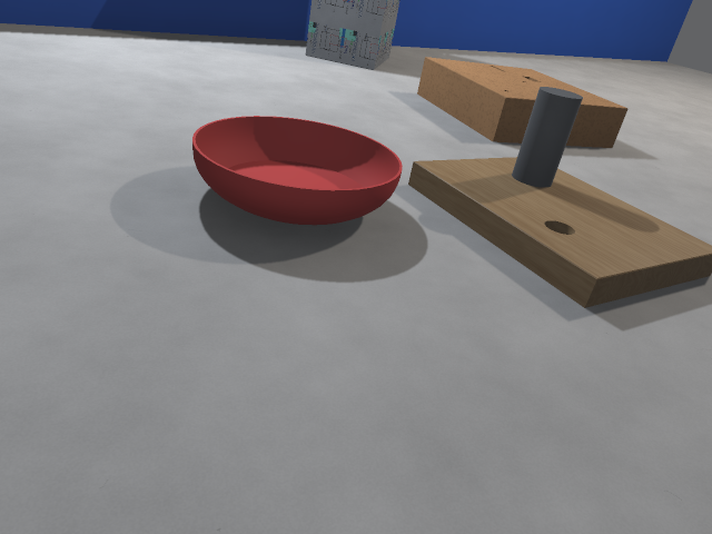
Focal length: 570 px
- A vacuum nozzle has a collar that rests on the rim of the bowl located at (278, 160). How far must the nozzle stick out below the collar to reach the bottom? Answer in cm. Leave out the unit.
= 2.4
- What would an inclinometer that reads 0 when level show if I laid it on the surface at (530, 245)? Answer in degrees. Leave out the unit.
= 89
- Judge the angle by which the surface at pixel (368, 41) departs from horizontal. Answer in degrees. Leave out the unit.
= 90
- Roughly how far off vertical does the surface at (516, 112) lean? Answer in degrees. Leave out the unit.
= 0
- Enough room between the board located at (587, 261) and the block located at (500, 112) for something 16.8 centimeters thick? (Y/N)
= N
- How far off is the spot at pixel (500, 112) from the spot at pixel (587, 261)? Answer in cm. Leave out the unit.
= 25.8
